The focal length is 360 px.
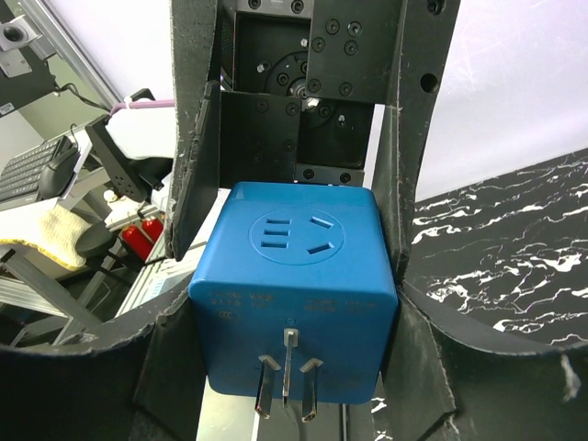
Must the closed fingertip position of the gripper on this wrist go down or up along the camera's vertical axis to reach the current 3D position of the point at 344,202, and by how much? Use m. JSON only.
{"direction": "up", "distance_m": 0.027}

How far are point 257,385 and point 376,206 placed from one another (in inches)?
3.03

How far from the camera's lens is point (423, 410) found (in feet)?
0.282

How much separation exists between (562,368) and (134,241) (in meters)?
2.790

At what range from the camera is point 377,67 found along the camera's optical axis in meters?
0.153

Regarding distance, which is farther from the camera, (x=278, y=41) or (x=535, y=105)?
(x=535, y=105)

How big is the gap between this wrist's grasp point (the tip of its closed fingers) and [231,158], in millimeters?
62

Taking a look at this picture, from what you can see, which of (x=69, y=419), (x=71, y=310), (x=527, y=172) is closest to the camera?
(x=69, y=419)

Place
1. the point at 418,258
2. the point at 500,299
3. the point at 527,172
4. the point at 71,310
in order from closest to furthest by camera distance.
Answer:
the point at 500,299 < the point at 418,258 < the point at 527,172 < the point at 71,310

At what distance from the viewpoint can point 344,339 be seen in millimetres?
107

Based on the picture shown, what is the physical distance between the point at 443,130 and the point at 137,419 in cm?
73.3

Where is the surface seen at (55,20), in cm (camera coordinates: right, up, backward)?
(-41.4, 34.8, -60.8)

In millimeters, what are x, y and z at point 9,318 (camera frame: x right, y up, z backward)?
(-1943, -633, -2399)

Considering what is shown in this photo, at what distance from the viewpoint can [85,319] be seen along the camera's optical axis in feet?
7.298

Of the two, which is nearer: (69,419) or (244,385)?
(69,419)

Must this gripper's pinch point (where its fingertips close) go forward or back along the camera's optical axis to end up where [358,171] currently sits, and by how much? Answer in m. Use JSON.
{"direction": "forward", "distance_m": 0.026}

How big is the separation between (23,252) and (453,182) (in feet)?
7.406

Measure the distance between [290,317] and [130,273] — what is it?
280.5 cm

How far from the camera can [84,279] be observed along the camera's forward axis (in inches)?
105.88

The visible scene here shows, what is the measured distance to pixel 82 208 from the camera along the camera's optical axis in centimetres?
240.9

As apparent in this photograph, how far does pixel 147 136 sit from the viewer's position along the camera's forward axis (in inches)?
15.73

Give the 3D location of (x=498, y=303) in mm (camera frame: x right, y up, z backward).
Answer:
(273, -107, -484)

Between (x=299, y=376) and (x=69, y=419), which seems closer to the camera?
(x=69, y=419)

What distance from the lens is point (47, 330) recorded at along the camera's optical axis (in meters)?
2.279

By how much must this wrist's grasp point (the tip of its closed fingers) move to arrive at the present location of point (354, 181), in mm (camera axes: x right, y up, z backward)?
(29, 40, -27)

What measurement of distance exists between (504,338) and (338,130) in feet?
0.400

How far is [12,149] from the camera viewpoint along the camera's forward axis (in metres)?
2.226
